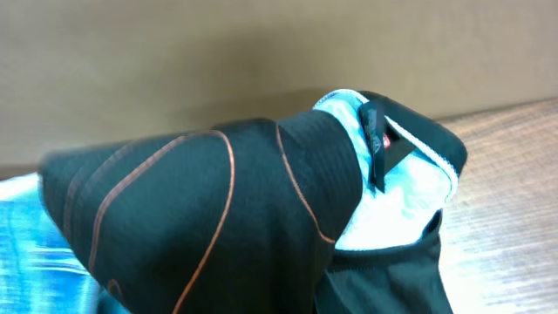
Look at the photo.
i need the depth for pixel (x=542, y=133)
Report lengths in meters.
It's roughly 0.251 meters from the lens.
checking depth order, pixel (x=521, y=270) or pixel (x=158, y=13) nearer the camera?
Looks like pixel (x=158, y=13).
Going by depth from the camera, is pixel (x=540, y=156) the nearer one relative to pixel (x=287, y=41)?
No.
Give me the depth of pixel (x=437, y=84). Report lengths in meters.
0.227 meters, roughly.
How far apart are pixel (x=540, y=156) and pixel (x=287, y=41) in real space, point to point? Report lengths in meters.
Around 0.241 meters.
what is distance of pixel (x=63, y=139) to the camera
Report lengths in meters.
It's roughly 0.241 meters from the lens.
